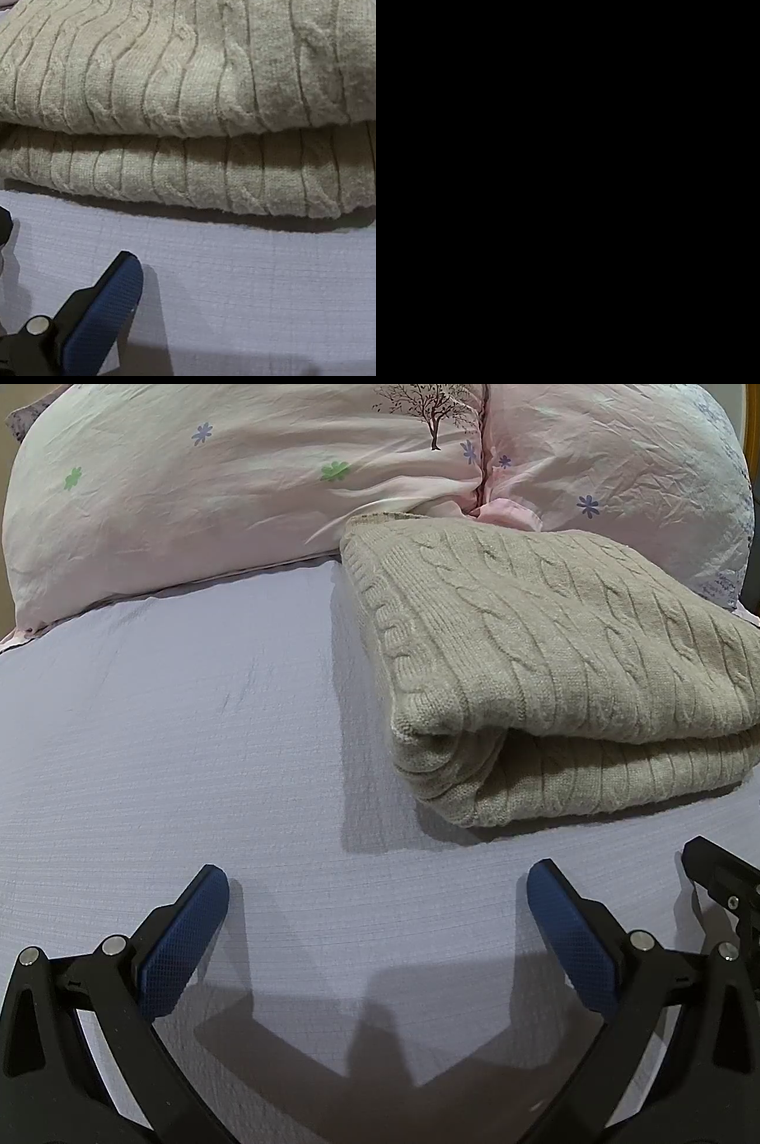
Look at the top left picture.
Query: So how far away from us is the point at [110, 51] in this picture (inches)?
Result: Approximately 4.4 inches
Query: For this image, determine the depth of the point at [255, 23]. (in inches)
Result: Approximately 3.3 inches
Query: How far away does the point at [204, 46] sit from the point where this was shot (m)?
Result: Approximately 0.102 meters
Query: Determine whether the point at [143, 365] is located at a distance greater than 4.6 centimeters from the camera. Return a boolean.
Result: True
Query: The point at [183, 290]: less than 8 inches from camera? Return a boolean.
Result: True
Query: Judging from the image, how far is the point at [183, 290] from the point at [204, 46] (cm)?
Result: Approximately 8.4 centimeters
